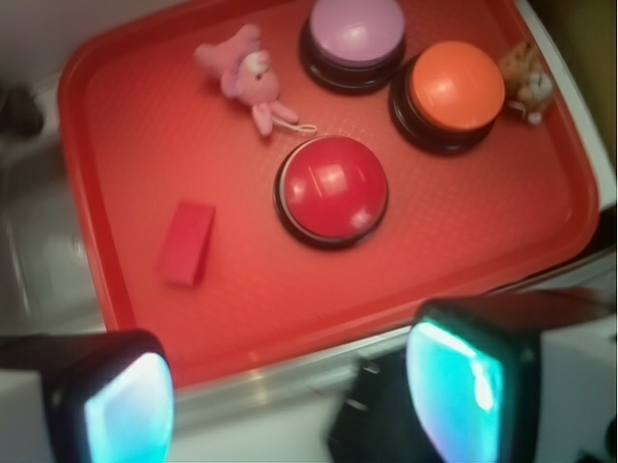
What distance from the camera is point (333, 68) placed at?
250mm

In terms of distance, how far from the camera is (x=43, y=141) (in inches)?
10.76

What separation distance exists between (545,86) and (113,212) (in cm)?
36.4

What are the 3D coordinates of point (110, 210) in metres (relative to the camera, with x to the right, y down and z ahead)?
(-0.154, -0.021, 0.262)

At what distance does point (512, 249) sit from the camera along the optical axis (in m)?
0.245

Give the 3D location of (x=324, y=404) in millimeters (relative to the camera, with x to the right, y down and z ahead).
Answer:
(24, 127, 236)

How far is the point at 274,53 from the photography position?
269 mm

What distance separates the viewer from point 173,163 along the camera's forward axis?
0.265 meters

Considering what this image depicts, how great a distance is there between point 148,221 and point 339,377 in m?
0.196

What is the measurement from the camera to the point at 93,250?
24.5 cm

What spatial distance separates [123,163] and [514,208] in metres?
0.327

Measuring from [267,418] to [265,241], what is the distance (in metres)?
0.136

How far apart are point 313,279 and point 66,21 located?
301 millimetres

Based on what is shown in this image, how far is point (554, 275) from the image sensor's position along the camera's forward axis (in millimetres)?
236

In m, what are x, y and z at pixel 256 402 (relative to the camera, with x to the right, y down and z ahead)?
(-0.028, 0.127, 0.239)

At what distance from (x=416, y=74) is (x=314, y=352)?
0.729 feet

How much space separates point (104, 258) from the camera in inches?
9.73

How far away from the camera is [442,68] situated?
0.228m
